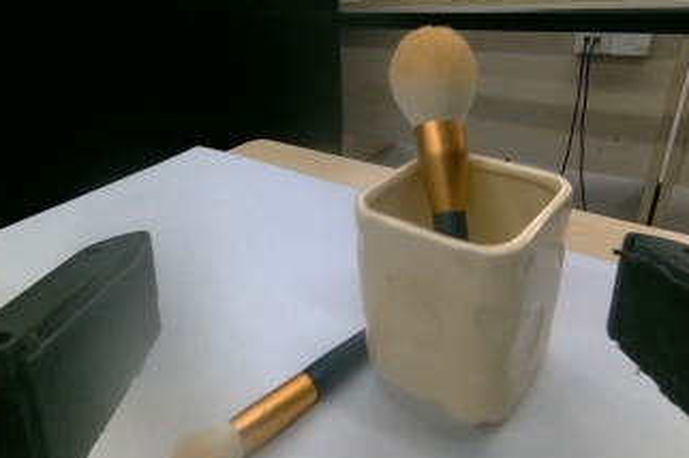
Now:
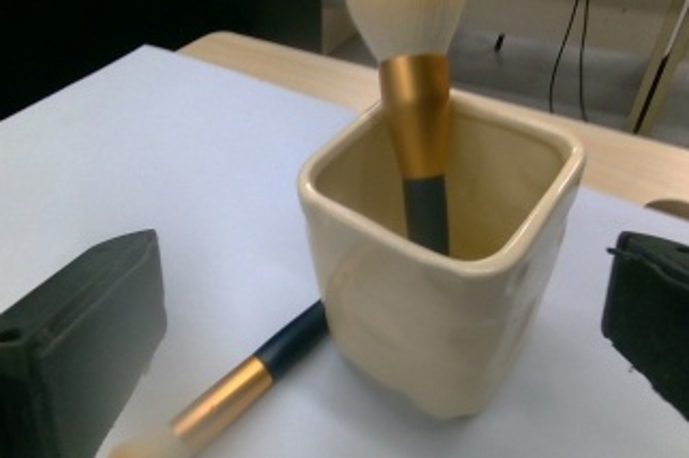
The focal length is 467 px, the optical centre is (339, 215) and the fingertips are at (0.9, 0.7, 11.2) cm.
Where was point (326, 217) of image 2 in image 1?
[379, 225]
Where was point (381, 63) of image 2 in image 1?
[415, 128]
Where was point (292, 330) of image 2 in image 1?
[337, 352]
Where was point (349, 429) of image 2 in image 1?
[386, 438]
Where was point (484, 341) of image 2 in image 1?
[505, 322]
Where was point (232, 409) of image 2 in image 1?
[281, 417]
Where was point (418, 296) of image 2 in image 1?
[450, 279]
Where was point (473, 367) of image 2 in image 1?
[497, 352]
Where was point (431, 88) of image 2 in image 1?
[454, 145]
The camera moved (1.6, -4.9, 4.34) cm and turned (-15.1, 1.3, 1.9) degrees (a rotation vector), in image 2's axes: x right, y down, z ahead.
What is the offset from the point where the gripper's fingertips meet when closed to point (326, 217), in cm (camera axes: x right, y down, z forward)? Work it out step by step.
Same point in image 1: (379, 225)
Lens distortion: small
Without the rotation = (379, 225) rotated by (15.1, -1.3, -1.9) degrees = (368, 99)
Shift in y = 99 - 217 = -118 px
Pixels from centre = 99 - 215 = -116 px
Depth = (focal length × move down - pixels from centre × move ahead) / shift = (467 × (-4.9) - (-116) × 4.34) / (-118) = (-2288.3 - (-503.44)) / (-118) = -1784.86 / (-118) = 15.1 cm
Right of the camera = (x - centre x) × depth / focal length = (326 - 339) × 15.1 / 467 = -0.4 cm
Down from the camera = (y - centre y) × depth / focal length = (217 - 215) × 15.1 / 467 = 0.1 cm
From the fingertips = (right, down, depth) - fingertips = (-0.4, 0.1, 15.1) - (0.9, 0.7, 11.2) = (-1.3, -0.6, 3.9) cm
Would the fingertips close on that exact spot? no
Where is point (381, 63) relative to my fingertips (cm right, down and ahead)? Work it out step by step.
Same point in image 1: (415, 128)
Lens distortion: small
Without the rotation = (415, 128) rotated by (15.1, -1.3, -1.9) degrees = (405, -11)
Shift in y = -11 - 63 = -74 px
Pixels from centre = -11 - 215 = -226 px
Depth = (focal length × move down - pixels from centre × move ahead) / shift = (467 × (-4.9) - (-226) × 4.34) / (-74) = (-2288.3 - (-980.84)) / (-74) = -1307.46 / (-74) = 17.7 cm
Right of the camera = (x - centre x) × depth / focal length = (381 - 339) × 17.7 / 467 = 1.6 cm
Down from the camera = (y - centre y) × depth / focal length = (63 - 215) × 17.7 / 467 = -5.8 cm
From the fingertips = (right, down, depth) - fingertips = (1.6, -5.8, 17.7) - (0.9, 0.7, 11.2) = (0.7, -6.5, 6.5) cm
Would the fingertips close on that exact spot? no
